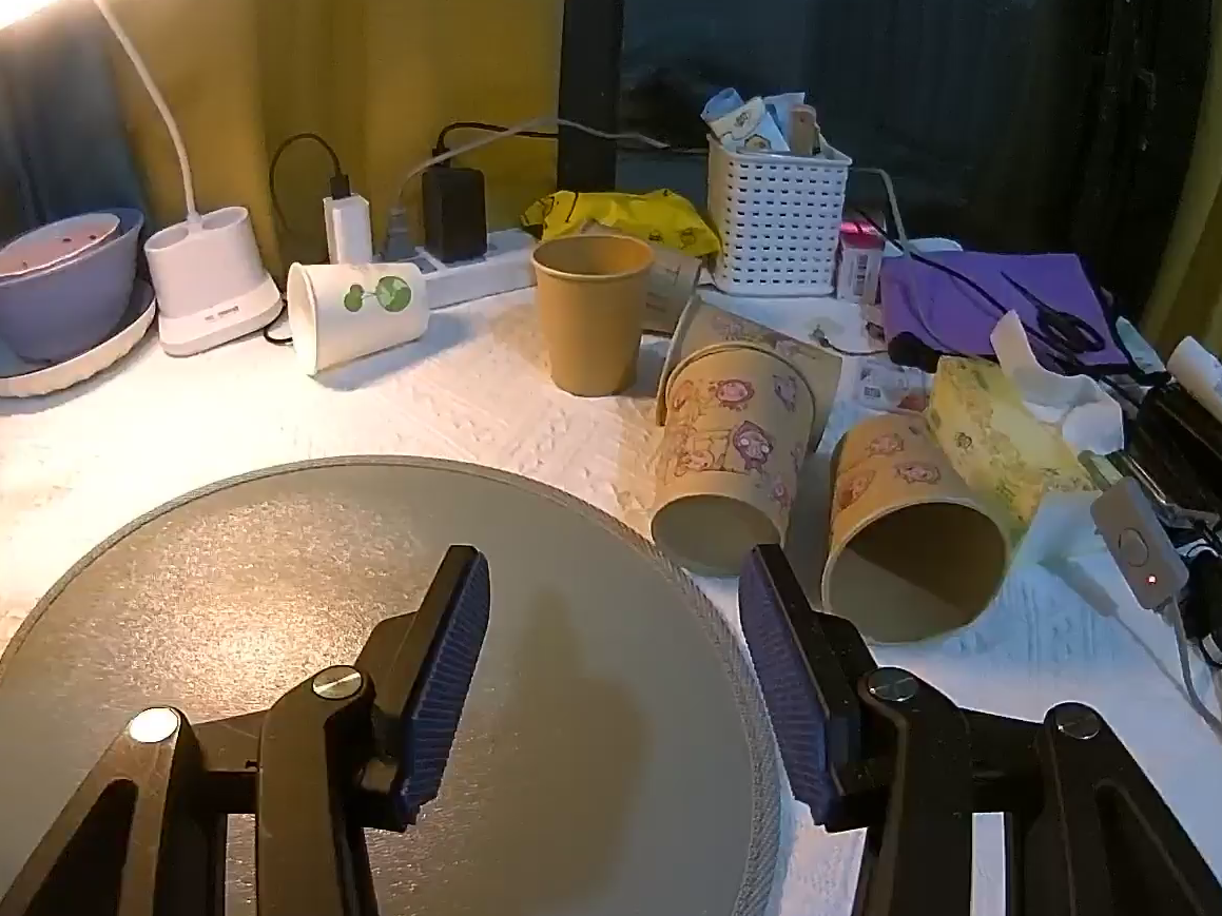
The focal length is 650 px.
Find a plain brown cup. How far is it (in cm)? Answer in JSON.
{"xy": [594, 312], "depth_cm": 34.8}
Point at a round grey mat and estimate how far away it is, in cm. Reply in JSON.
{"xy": [307, 544], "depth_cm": 26.3}
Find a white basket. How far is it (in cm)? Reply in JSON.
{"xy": [776, 217], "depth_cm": 47.5}
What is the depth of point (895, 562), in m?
0.259
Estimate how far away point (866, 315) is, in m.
0.483
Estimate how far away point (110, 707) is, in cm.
17.1
